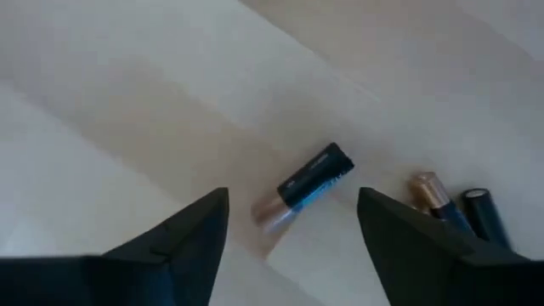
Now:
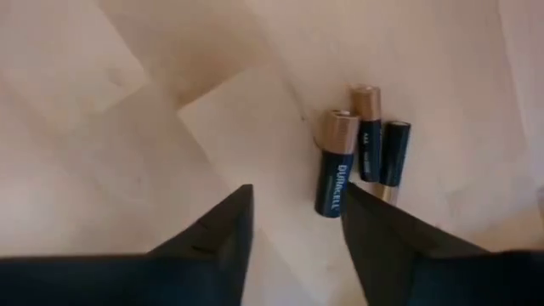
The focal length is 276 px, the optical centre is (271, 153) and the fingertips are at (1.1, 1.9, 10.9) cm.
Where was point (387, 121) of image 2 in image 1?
[460, 195]
